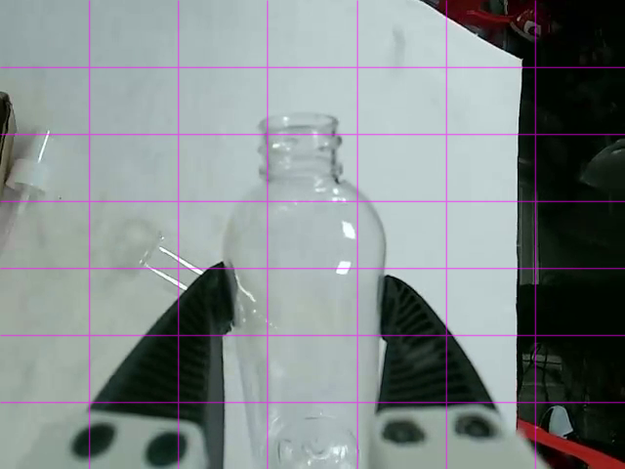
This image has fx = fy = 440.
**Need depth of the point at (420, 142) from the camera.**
46.4 centimeters

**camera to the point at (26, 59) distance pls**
30.5 centimeters

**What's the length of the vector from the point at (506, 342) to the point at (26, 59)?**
49.8 centimeters

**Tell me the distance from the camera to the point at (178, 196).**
33.9 centimeters

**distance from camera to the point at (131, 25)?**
34.3 centimeters

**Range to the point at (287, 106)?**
39.7 centimeters

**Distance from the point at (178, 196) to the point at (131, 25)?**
13.8 centimeters

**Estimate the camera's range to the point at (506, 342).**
47.4 centimeters

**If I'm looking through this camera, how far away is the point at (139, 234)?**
32.1 centimeters

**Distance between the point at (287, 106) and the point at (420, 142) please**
15.2 centimeters

